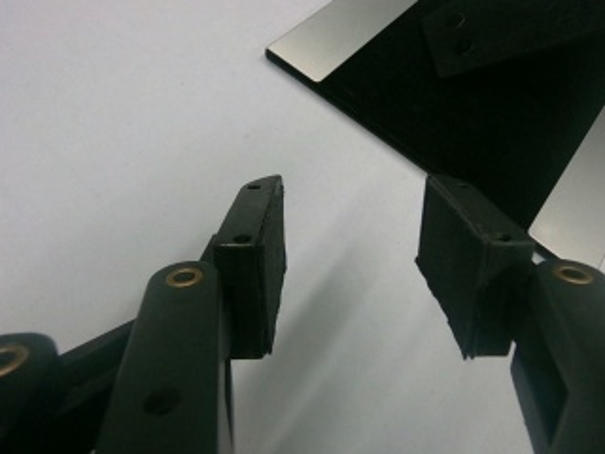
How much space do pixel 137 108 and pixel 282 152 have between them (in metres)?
0.059

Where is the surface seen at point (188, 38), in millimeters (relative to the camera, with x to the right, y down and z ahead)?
(-49, -82, 181)

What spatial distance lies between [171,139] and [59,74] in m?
0.054

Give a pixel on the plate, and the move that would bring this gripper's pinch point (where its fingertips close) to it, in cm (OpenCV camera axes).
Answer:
(532, 122), offset (9.1, -4.2, 6.8)

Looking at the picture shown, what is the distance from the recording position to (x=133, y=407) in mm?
51

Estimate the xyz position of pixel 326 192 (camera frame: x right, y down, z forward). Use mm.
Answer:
(9, -13, 154)

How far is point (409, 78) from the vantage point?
0.590 feet

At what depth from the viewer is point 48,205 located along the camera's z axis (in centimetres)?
14.1

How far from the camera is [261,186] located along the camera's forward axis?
0.104 metres

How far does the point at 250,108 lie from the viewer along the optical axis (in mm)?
167

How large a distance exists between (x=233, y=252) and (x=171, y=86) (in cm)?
11.7

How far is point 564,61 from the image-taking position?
19.6 cm

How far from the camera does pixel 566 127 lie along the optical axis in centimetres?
17.7

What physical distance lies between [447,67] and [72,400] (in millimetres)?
181

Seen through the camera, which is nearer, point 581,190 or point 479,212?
point 479,212

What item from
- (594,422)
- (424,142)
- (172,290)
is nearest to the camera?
(594,422)

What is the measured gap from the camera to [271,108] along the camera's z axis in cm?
16.8

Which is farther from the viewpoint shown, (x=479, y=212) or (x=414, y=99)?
(x=414, y=99)
